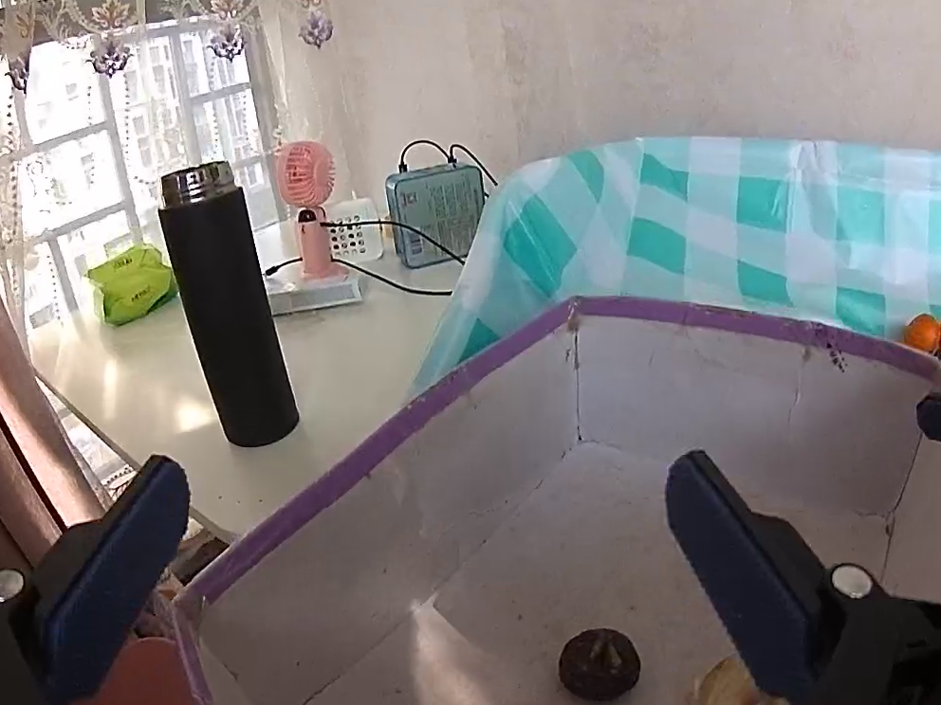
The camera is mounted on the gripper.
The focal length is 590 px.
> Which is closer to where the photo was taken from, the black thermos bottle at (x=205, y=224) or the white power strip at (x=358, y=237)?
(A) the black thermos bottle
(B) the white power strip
(A) the black thermos bottle
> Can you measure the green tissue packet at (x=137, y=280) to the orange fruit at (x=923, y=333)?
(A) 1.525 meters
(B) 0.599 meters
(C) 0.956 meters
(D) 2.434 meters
(C) 0.956 meters
